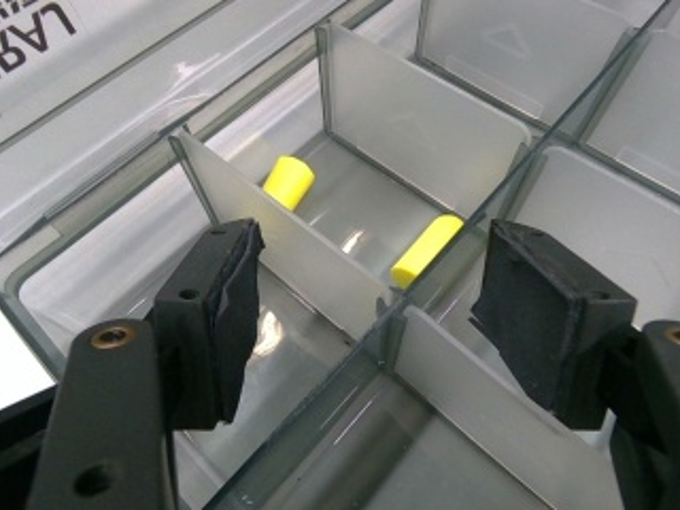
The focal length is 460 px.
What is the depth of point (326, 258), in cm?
9.1
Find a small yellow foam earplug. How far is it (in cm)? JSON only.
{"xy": [292, 177], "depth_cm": 13.4}
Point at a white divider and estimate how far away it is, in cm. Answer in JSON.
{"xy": [321, 275], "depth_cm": 10.1}
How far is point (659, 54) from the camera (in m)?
0.115
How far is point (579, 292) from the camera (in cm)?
5.9
